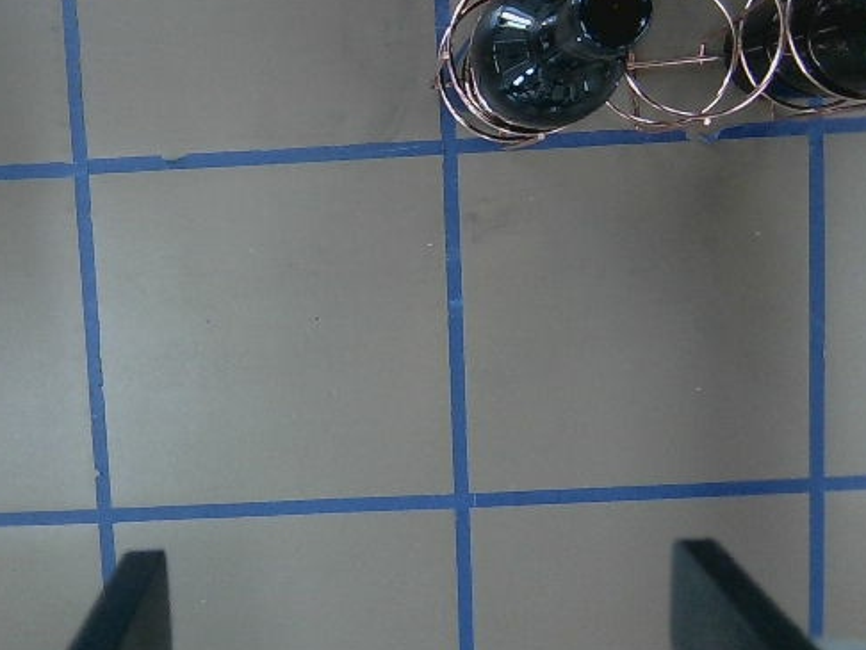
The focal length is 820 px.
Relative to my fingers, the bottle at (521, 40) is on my right.
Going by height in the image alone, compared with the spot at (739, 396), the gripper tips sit lower.
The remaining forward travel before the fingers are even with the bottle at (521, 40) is 8.5 inches.
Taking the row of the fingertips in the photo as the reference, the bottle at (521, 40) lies above it.
